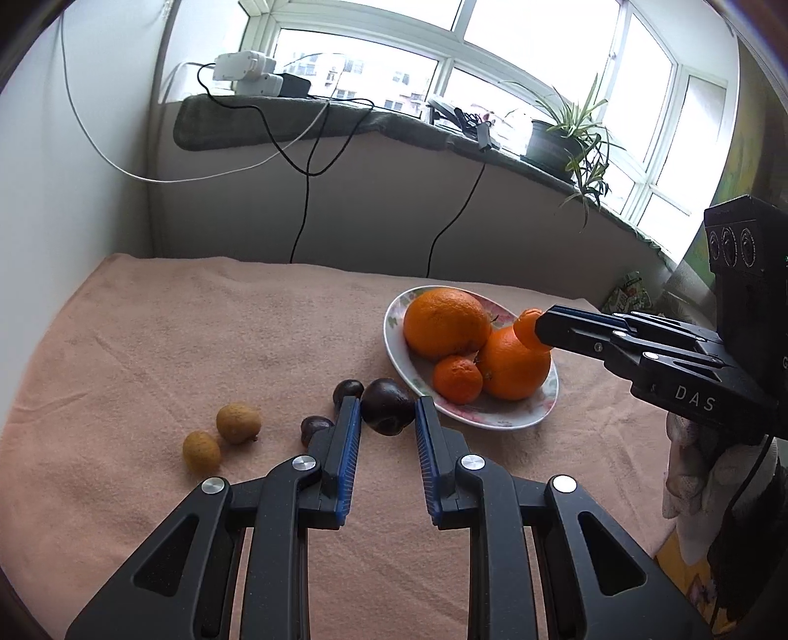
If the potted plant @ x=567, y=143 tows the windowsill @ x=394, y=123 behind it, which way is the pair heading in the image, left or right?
right
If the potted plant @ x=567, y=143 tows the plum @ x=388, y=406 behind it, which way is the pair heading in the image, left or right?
right
